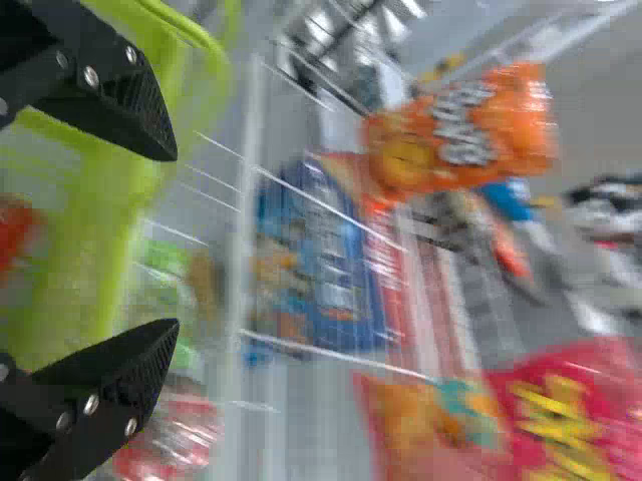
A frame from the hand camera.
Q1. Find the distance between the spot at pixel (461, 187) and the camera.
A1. Depth: 45.5 cm.

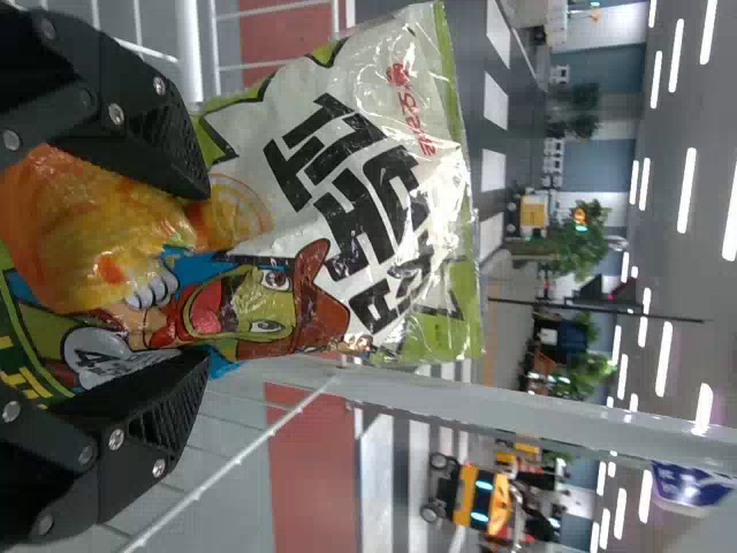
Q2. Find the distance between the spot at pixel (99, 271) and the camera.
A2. Depth: 15.1 cm.

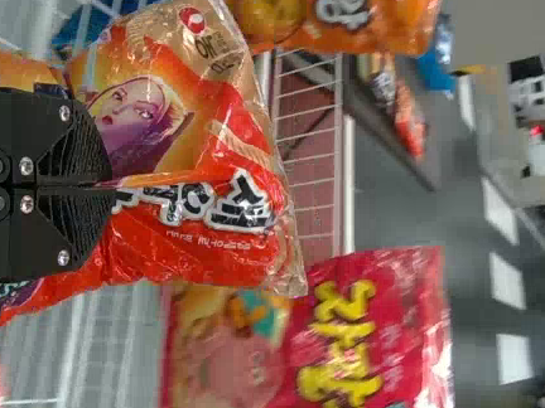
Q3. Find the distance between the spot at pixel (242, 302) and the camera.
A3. Depth: 37.1 cm.

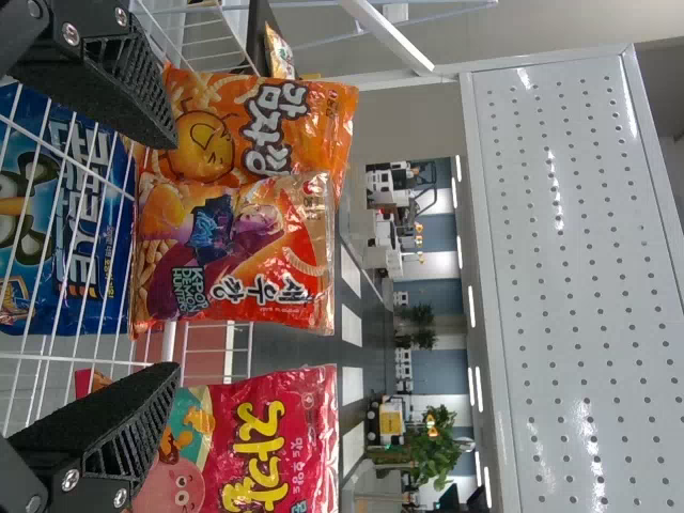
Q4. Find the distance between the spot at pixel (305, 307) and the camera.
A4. Depth: 41.9 cm.

